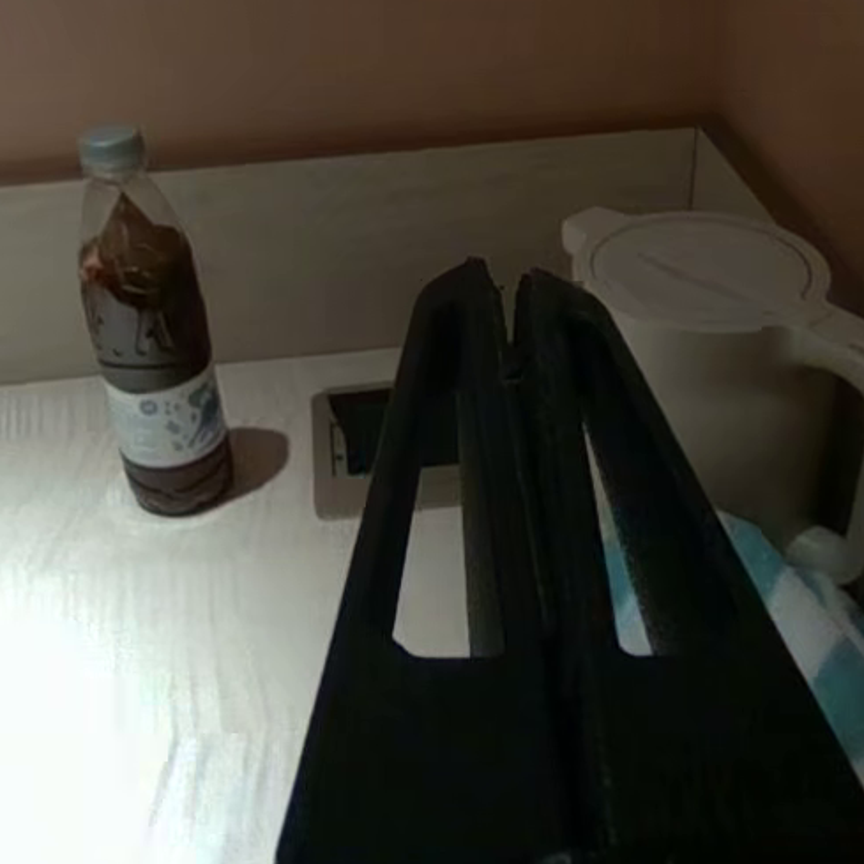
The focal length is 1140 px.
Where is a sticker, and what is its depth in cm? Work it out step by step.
Pixel: (166, 424)
Opposite edges: (113, 429), (221, 414)
Size in the image = √((221 - 113)² + (429 - 414)²) = 109 px
True size ≈ 6.2 cm
Depth = focal length · true size / size in the image = 1140 · 6.2 / 109 = 64.8 cm
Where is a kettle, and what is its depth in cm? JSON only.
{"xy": [709, 283], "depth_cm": 50.8}
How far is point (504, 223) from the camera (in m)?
0.78
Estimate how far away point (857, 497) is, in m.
0.49
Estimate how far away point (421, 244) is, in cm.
77.8
